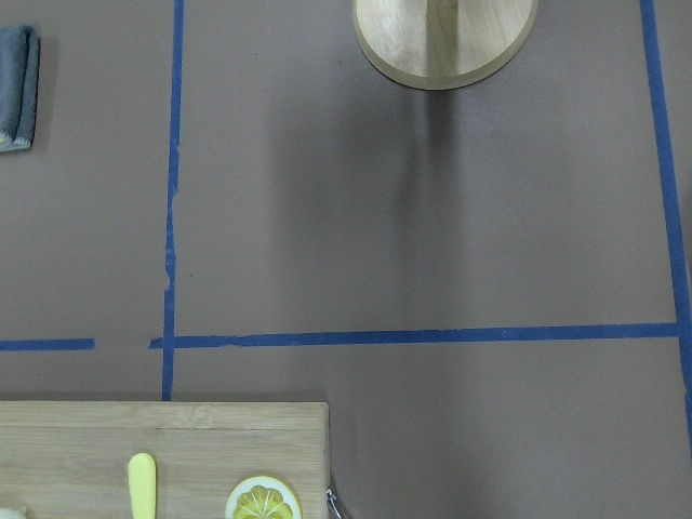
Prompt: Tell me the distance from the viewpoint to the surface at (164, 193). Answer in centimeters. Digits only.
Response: 45.0

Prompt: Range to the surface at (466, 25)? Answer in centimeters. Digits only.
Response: 40.4

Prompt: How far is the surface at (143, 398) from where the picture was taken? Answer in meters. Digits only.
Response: 0.428

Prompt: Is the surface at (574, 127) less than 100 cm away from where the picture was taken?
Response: yes

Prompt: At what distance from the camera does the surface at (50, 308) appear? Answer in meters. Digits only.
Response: 0.457

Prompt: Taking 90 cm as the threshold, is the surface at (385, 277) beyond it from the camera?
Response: no

